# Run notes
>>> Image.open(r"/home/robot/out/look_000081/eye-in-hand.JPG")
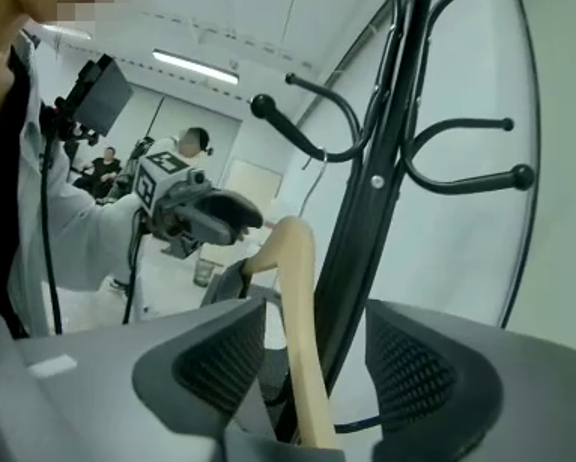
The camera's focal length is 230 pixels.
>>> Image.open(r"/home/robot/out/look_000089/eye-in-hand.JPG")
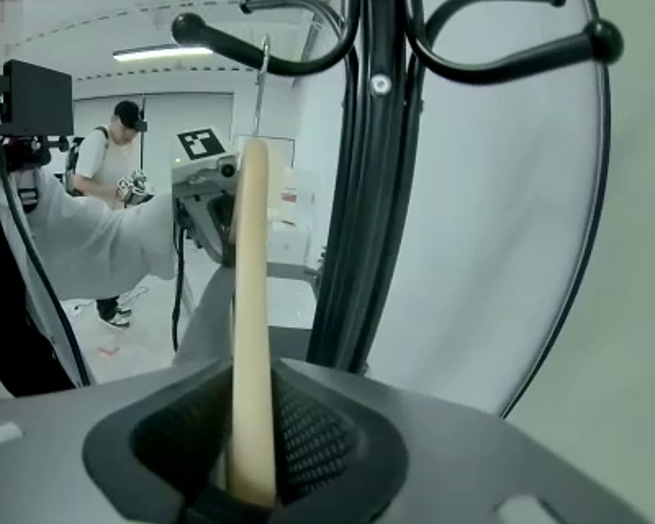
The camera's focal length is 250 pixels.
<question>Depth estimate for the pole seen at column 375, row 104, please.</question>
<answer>Approx. 0.14 m.</answer>
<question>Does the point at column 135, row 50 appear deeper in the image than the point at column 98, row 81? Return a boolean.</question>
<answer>False</answer>
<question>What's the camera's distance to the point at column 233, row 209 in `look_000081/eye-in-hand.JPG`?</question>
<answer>Approx. 0.33 m.</answer>
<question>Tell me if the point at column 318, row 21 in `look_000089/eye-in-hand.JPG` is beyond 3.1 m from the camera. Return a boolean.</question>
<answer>False</answer>
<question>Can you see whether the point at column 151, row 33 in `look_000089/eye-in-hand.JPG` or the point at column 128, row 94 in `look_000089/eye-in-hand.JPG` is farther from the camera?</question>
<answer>The point at column 128, row 94 in `look_000089/eye-in-hand.JPG`.</answer>
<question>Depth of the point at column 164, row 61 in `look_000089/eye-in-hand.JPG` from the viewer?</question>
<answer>Approx. 2.46 m.</answer>
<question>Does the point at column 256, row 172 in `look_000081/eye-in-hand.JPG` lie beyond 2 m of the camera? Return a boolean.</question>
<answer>True</answer>
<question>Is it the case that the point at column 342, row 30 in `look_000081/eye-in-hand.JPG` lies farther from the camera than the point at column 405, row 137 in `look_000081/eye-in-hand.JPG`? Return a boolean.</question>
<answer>True</answer>
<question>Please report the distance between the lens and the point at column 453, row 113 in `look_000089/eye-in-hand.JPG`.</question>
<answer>Approx. 0.52 m.</answer>
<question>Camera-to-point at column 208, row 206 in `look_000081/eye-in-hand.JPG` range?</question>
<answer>Approx. 0.33 m.</answer>
